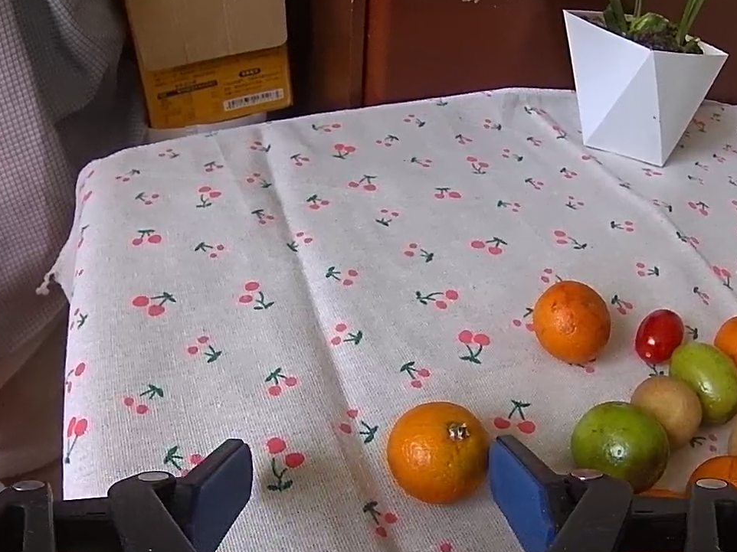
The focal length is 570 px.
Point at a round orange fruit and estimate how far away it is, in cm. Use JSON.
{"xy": [436, 453], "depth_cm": 15.9}
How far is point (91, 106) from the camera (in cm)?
40.3
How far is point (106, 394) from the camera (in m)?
0.188
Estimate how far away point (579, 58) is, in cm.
33.7
